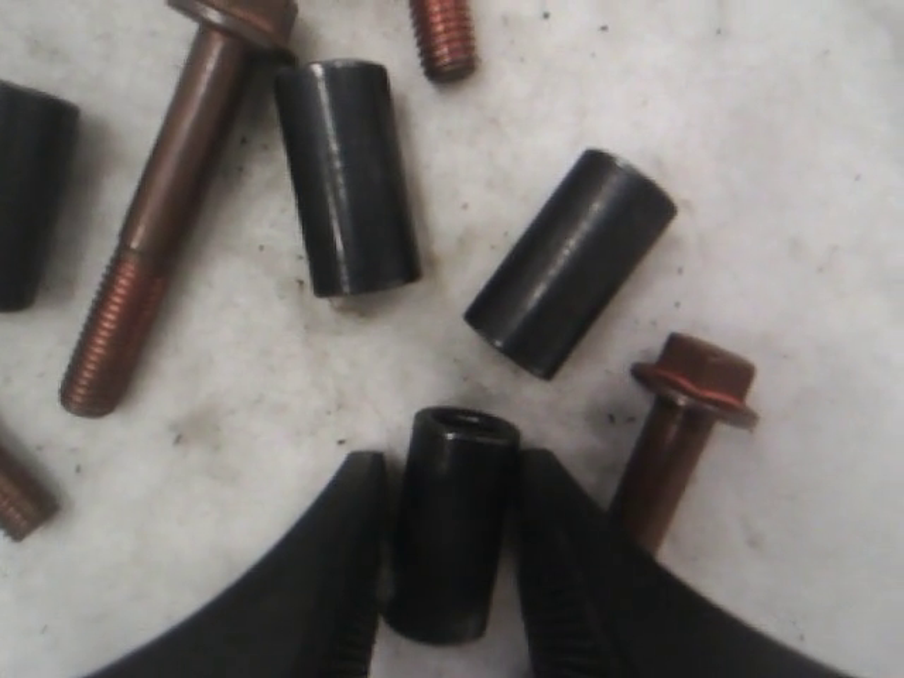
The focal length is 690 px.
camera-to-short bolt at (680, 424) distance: 0.11 metres
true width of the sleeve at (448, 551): 0.02 metres
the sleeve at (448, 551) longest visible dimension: 0.04 metres
